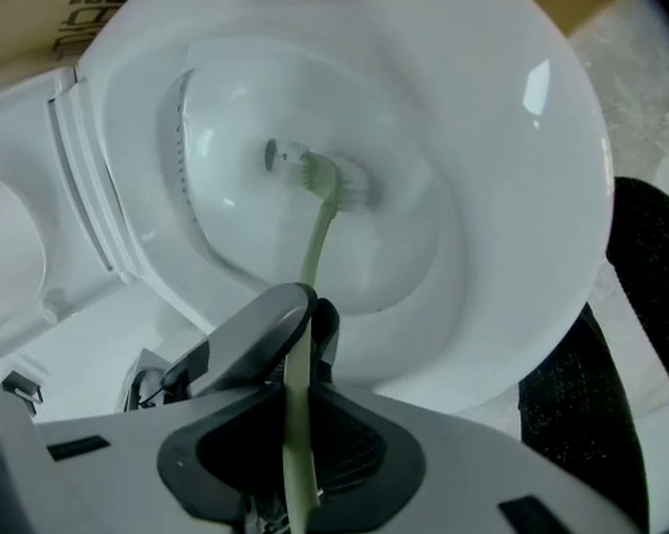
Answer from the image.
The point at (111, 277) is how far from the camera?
around 0.248 meters
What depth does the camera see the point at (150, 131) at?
around 0.175 meters
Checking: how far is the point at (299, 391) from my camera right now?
around 0.092 meters
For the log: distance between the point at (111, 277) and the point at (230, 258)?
around 0.258 meters
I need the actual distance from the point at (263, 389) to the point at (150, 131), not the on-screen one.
around 0.334 meters
